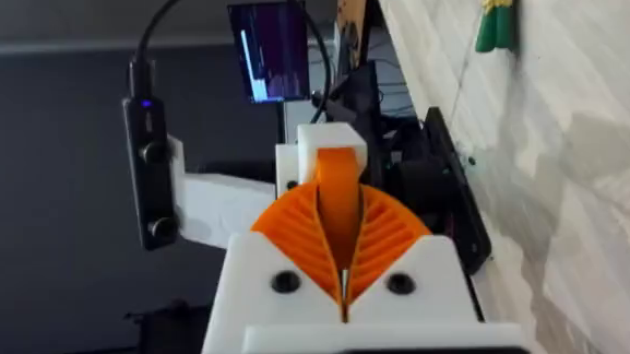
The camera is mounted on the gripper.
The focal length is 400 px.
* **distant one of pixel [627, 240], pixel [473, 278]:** pixel [473, 278]
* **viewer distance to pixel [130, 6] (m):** 2.77
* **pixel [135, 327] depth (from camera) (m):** 1.81
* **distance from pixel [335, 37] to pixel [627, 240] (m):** 2.14
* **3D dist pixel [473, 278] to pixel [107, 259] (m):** 1.98
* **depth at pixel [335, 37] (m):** 2.20
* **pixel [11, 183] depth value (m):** 2.19
